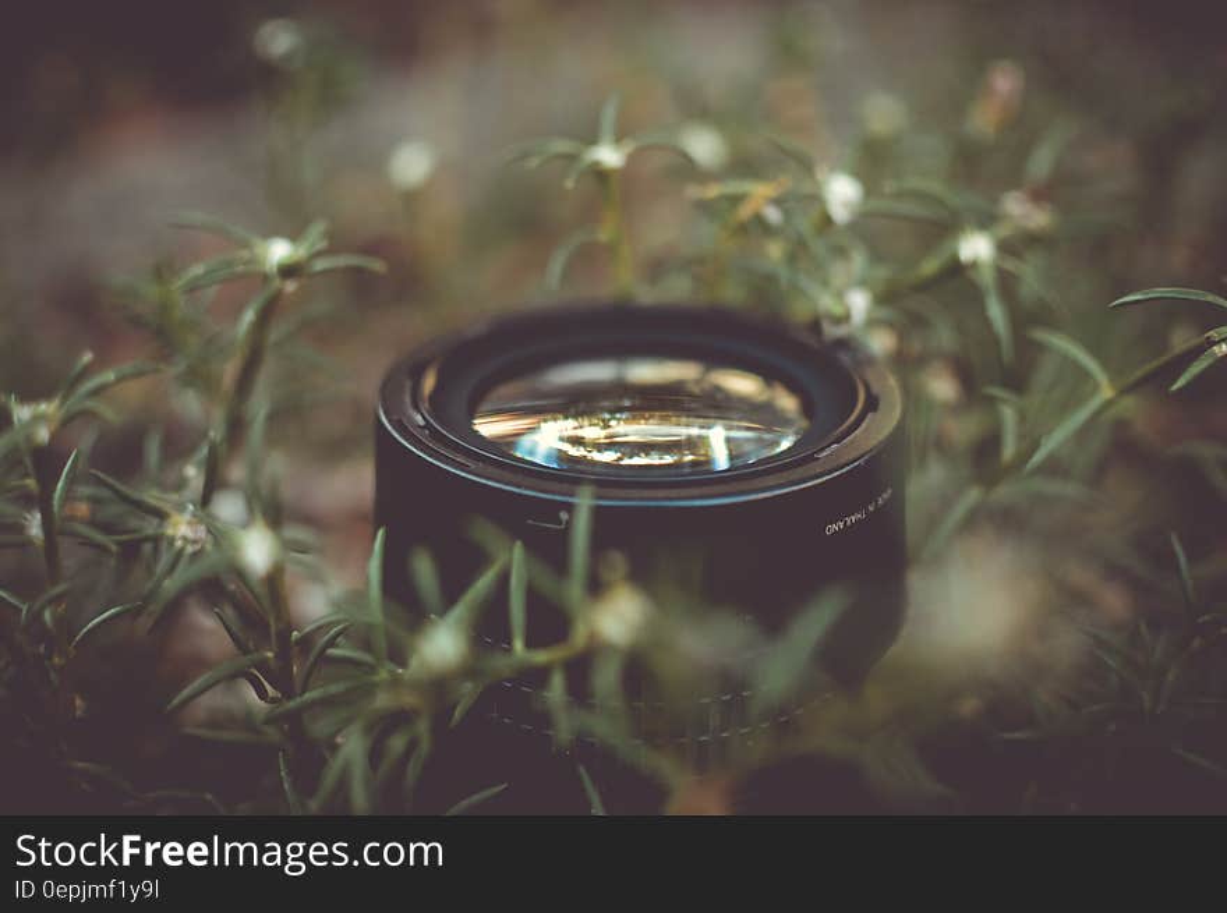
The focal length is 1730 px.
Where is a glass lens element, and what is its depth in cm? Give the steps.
Pixel: (640, 414)
Endpoints: (476, 414), (808, 420)
Size in pixels = sqrt((808 - 476)^2 + (420 - 414)^2) = 332 px
Physical size ≈ 4.5 cm
Distance from the camera = focal length * physical size / size in pixels = 1730 * 4.5 / 332 = 23.4 cm
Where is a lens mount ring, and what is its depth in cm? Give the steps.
Pixel: (642, 331)
Endpoints: (382, 393), (901, 402)
Size in pixels = sqrt((901 - 382)^2 + (402 - 393)^2) = 519 px
Physical size ≈ 7.0 cm
Distance from the camera = focal length * physical size / size in pixels = 1730 * 7.0 / 519 = 23.3 cm
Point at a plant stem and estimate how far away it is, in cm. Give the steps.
Pixel: (1025, 455)
Endpoints: (919, 555), (1206, 335)
Size in pixels = sqrt((1206 - 919)^2 + (555 - 335)^2) = 362 px
Physical size ≈ 5.0 cm
Distance from the camera = focal length * physical size / size in pixels = 1730 * 5.0 / 362 = 23.9 cm
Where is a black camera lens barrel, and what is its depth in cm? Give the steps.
Pixel: (651, 470)
Endpoints: (375, 449), (902, 491)
Size in pixels = sqrt((902 - 375)^2 + (491 - 449)^2) = 529 px
Physical size ≈ 6.7 cm
Distance from the camera = focal length * physical size / size in pixels = 1730 * 6.7 / 529 = 21.9 cm
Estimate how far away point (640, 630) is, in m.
0.186
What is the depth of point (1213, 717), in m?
0.223
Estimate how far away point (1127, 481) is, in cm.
31.6
